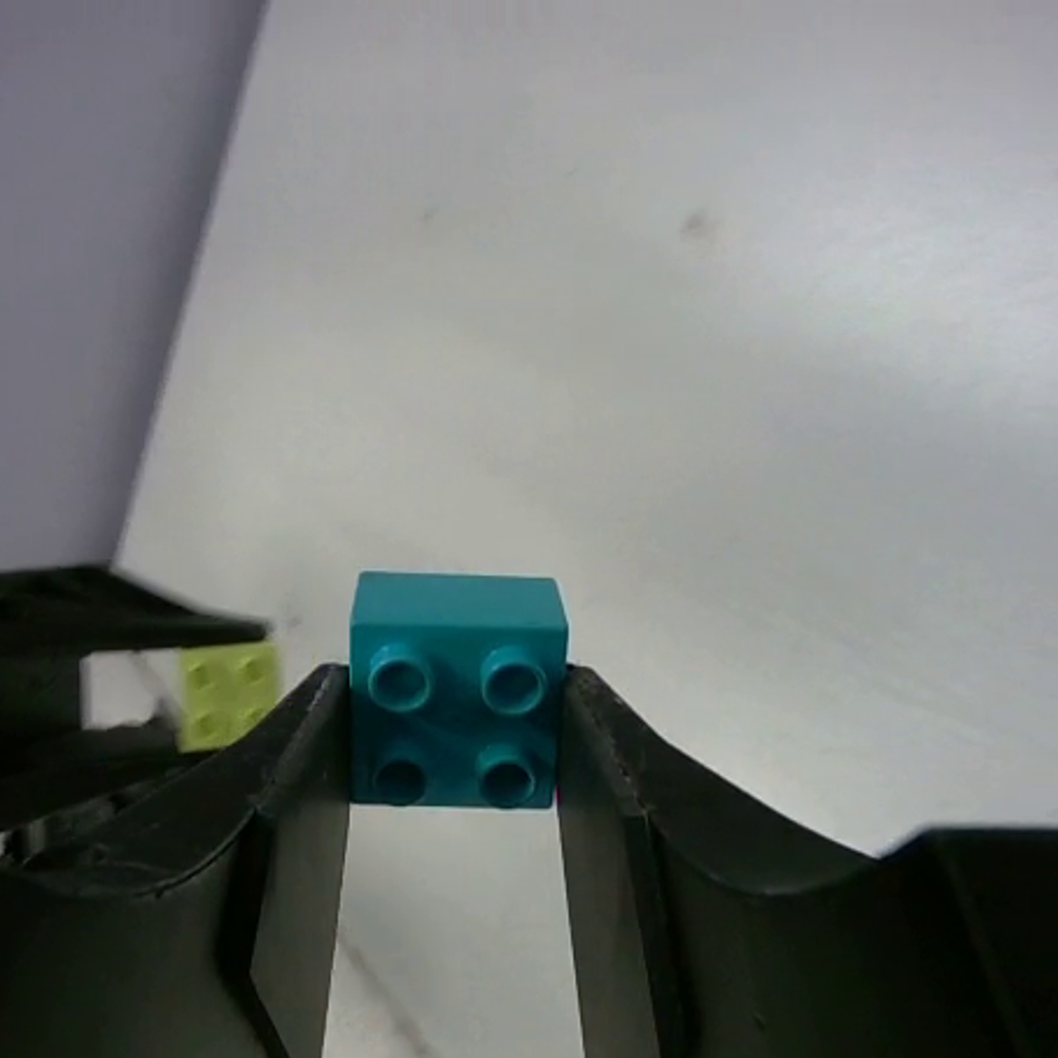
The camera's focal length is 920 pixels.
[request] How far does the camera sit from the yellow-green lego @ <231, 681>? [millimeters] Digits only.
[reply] 292
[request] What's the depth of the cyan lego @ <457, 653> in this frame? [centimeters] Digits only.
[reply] 13
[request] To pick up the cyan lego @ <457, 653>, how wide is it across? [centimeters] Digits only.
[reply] 3
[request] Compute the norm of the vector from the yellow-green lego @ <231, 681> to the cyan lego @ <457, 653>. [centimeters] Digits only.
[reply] 18
